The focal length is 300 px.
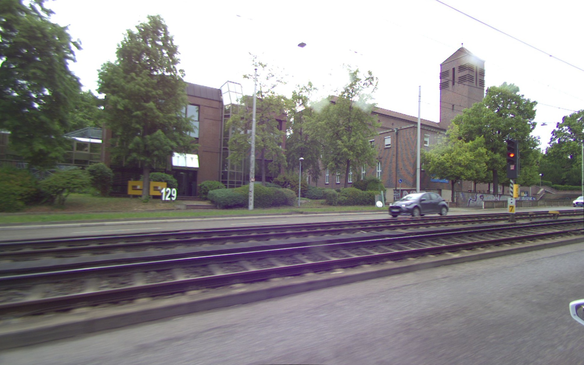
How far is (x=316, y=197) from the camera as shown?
30050mm

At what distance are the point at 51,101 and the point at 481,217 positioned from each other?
1003 inches

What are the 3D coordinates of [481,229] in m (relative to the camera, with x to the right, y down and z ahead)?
(6.79, 1.56, 10.86)

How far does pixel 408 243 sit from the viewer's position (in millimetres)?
8225

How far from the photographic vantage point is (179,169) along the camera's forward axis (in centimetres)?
2993

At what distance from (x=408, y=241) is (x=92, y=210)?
18565mm

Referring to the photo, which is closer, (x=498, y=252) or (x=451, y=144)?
(x=498, y=252)

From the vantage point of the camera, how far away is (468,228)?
1067 centimetres

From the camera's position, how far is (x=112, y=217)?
1505 centimetres

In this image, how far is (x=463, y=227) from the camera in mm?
10482

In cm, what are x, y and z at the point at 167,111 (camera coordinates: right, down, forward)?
(-874, -484, 2062)

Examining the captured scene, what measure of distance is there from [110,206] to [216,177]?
1226 cm

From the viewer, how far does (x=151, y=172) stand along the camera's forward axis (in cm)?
2548

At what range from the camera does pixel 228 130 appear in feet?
98.4

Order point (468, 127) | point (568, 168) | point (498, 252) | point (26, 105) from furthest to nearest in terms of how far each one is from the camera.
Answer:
point (568, 168) → point (468, 127) → point (26, 105) → point (498, 252)

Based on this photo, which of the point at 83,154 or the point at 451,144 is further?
the point at 451,144

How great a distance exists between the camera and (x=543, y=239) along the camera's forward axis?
26.4 ft

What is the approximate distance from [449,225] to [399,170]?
29.2 meters

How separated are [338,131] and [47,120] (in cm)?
2487

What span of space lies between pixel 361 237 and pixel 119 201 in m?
18.5

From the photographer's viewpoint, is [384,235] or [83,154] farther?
[83,154]

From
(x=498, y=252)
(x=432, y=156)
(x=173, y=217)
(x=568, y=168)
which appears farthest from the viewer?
(x=568, y=168)

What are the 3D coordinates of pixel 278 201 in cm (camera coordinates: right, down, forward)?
(-137, 136, 2528)
